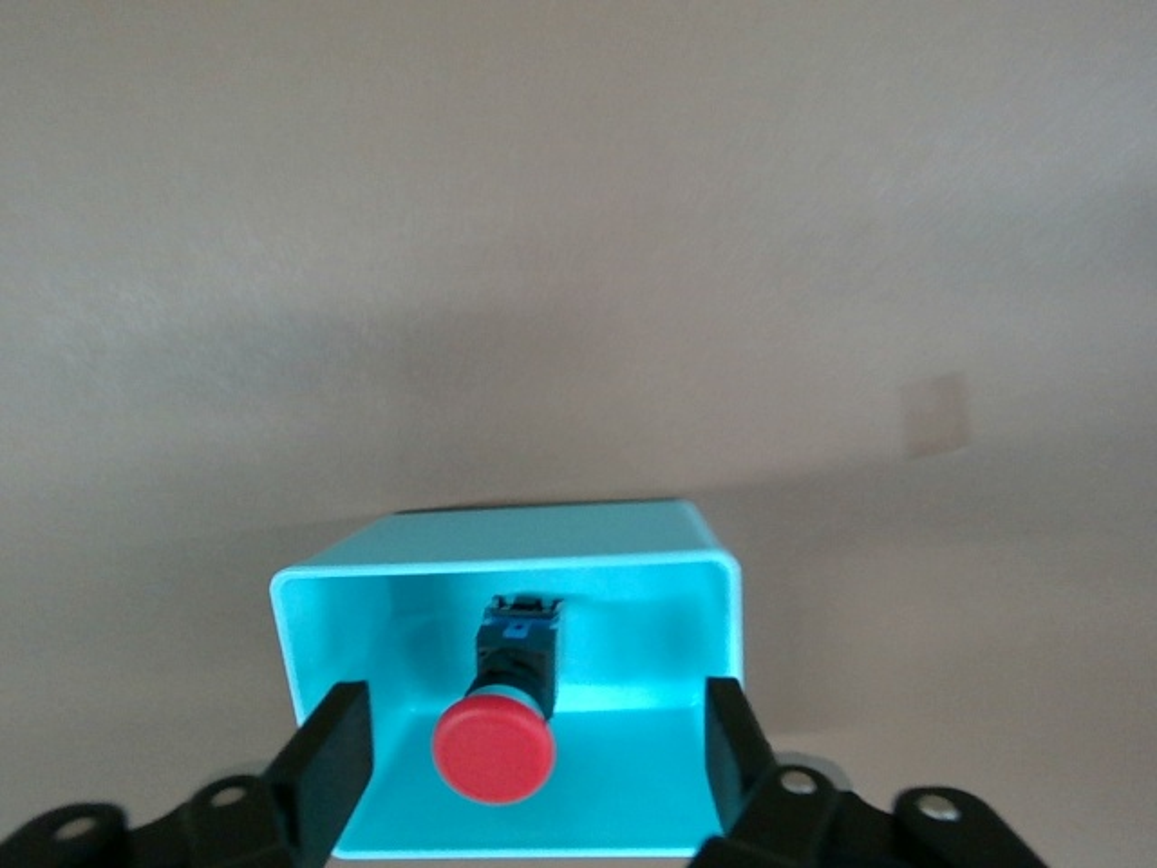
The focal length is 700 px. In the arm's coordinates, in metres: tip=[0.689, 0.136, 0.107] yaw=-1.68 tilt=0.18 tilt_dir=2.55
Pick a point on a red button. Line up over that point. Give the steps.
Red button: at (490, 749)
Where the gripper would land: (582, 526)
Offset right in the picture ≈ -0.022 m
Offset up in the picture ≈ -0.044 m
Picture right, in the arm's axes = (cos(yaw), sin(yaw)) = (cos(-1.68), sin(-1.68)) = (-0.109, -0.994)
Picture up, in the arm's axes = (-sin(yaw), cos(yaw)) = (0.994, -0.109)
Move = offset right · picture right + offset up · picture up = -0.022 · (-0.109, -0.994) + (-0.044) · (0.994, -0.109) = (-0.041, 0.027) m
Goal = tip + move = (0.689, 0.136) + (-0.041, 0.027) = (0.648, 0.163) m
Distance to move = √((-0.041)² + 0.027²) = 0.049 m
Lined up before moving (within 0.02 m)? 0.049 ≥ 0.02, so no
